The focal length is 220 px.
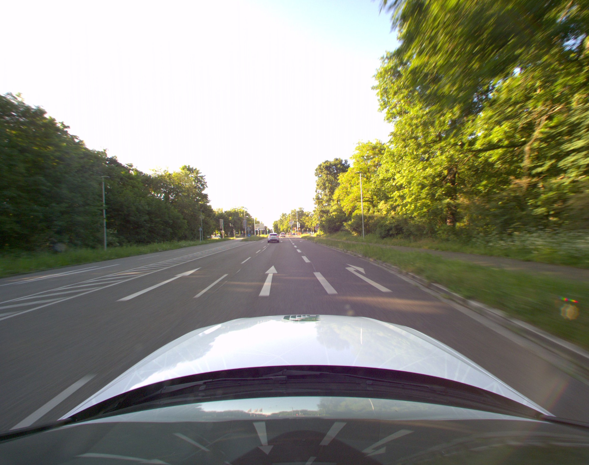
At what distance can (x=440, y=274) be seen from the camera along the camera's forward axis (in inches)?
230

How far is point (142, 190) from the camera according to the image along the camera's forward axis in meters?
37.6

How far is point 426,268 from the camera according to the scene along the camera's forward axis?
22.3ft

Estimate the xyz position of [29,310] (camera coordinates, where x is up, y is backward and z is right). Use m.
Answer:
(-1.67, -4.70, -5.73)

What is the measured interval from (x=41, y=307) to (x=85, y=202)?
2490 cm

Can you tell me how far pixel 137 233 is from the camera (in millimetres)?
32950

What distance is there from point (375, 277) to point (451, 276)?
245 cm

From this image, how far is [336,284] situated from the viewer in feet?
21.0

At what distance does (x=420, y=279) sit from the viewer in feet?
21.7

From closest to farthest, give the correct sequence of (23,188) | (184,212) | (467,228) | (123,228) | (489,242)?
(489,242) < (467,228) < (23,188) < (123,228) < (184,212)

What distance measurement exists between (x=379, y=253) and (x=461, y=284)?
21.2ft

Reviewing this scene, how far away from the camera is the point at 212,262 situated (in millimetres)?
12268

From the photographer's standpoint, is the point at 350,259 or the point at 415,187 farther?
the point at 415,187

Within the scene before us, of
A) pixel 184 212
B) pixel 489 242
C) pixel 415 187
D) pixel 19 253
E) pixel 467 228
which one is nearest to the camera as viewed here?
pixel 489 242

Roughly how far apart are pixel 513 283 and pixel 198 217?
180 ft

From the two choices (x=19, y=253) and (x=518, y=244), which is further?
(x=19, y=253)

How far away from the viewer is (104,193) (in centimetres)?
2913

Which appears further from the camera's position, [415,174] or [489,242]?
[415,174]

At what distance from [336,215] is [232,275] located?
150ft

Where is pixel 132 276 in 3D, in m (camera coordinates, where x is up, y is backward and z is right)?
(-1.70, -8.43, -6.35)

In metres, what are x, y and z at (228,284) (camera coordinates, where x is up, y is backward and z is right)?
(-1.60, -6.73, -2.16)

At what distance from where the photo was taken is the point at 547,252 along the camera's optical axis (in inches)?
302

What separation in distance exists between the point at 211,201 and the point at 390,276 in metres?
70.4
